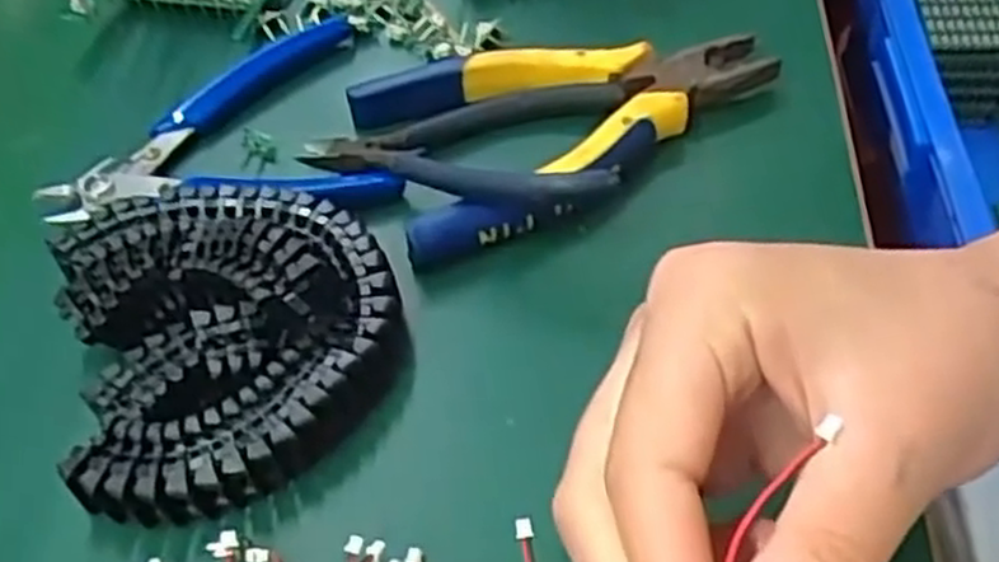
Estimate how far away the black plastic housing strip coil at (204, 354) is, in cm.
30.1
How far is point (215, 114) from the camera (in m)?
0.357
